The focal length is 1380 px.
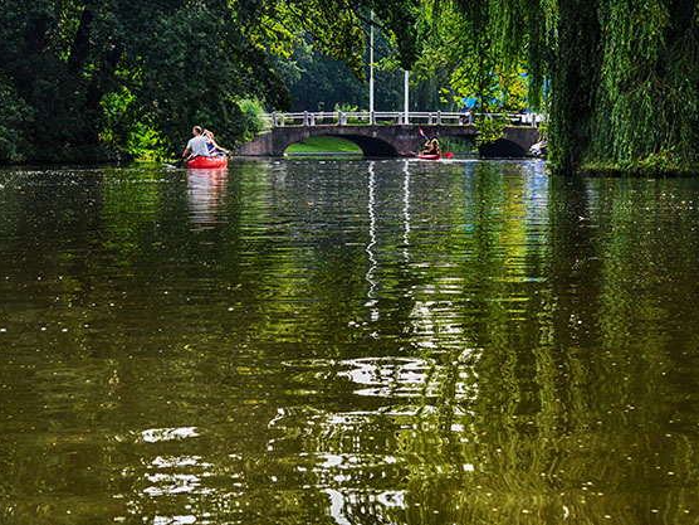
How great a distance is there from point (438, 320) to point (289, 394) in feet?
8.02

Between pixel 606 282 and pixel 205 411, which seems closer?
pixel 205 411

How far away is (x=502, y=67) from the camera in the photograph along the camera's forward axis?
33.4m

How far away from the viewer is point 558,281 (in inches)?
417

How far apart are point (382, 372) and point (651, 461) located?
1.98 meters

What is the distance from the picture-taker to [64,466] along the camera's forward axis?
4.91m

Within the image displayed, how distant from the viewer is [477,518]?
13.9ft

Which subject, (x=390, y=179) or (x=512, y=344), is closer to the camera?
(x=512, y=344)

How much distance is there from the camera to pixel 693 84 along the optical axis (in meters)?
27.6

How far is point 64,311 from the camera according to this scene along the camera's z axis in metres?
8.88

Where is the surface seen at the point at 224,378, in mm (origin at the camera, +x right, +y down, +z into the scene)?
(-589, 545, 6506)

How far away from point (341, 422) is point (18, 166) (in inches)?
1516

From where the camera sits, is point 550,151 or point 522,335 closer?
point 522,335

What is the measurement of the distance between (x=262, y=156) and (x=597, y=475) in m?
71.1

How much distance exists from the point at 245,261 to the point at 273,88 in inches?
1616

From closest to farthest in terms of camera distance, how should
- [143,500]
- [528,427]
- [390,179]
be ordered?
[143,500] → [528,427] → [390,179]

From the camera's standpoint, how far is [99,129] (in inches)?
1979

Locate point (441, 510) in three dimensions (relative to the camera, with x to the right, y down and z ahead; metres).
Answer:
(0.29, 0.78, 4.31)

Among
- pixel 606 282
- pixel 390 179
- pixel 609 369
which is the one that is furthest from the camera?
pixel 390 179

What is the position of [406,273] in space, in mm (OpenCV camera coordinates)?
(461, 91, 11102)

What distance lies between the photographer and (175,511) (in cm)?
434

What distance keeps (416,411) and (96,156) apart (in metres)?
45.0

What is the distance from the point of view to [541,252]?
42.8ft
